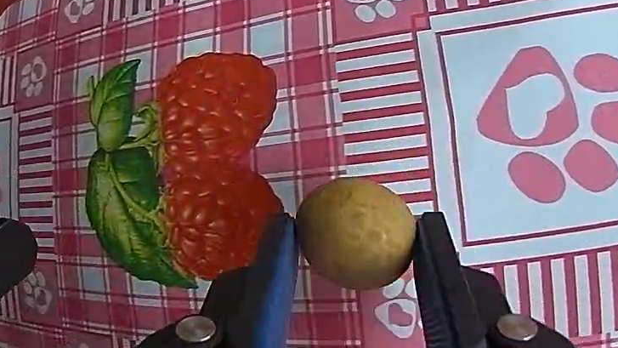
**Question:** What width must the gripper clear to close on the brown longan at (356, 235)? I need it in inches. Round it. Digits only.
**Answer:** 1

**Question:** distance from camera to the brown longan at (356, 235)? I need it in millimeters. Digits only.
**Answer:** 107

